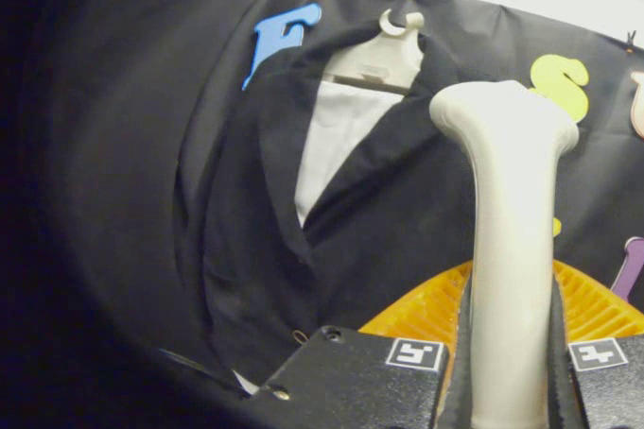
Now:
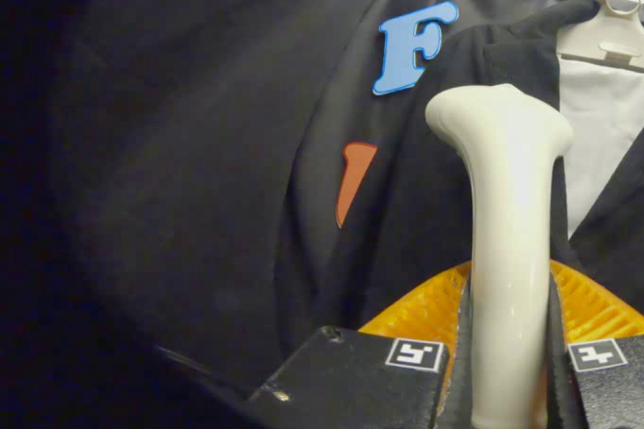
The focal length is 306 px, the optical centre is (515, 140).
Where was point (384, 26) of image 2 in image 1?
[258, 27]
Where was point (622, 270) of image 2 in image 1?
[330, 252]
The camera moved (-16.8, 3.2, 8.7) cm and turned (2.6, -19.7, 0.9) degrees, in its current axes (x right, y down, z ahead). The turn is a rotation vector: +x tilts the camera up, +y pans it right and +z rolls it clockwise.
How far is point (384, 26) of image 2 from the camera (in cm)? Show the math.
Same point in image 1: (258, 27)
Lens distortion: too large to triangulate
Depth by eye ≈ 86.5 cm
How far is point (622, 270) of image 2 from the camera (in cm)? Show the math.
Same point in image 1: (330, 252)
Lens distortion: too large to triangulate
Depth by eye ≈ 19.4 cm
